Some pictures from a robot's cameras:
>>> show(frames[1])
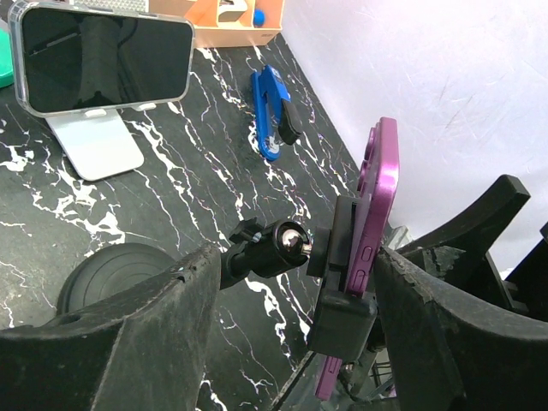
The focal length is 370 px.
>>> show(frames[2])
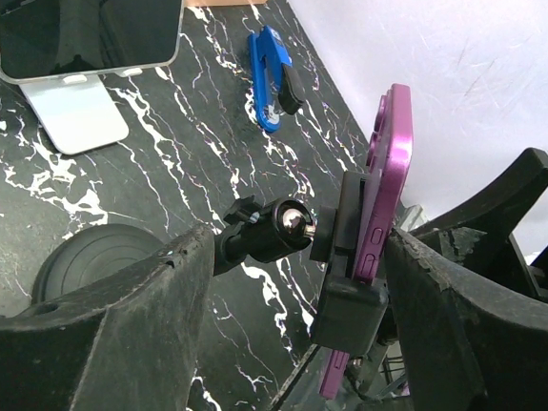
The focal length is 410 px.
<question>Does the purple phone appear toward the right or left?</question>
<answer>right</answer>
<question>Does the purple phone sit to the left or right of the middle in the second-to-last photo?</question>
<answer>right</answer>
